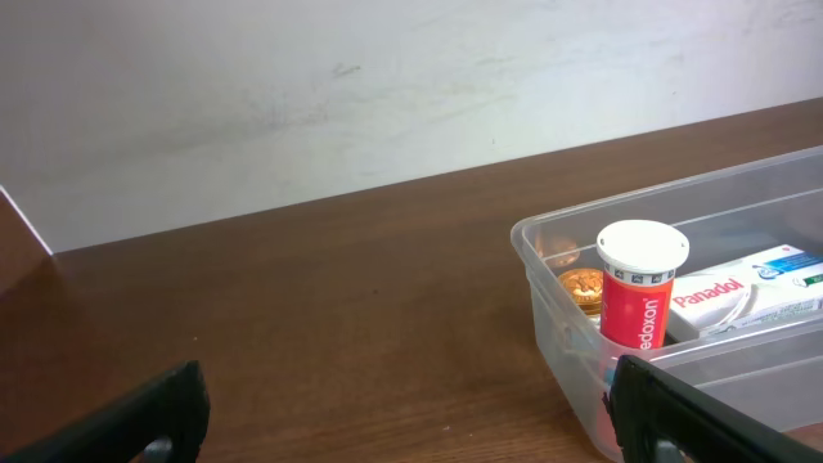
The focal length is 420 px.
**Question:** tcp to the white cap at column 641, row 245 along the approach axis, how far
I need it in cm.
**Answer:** 8.3

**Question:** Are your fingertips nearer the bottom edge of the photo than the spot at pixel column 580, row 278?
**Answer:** yes

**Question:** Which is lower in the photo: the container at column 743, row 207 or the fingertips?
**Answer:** the fingertips

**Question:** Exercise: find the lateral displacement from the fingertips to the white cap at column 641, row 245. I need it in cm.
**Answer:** right: 9.6

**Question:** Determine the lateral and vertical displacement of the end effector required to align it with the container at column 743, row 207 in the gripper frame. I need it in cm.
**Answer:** right: 24.2, down: 4.4

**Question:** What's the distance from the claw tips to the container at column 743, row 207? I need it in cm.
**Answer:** 32.2

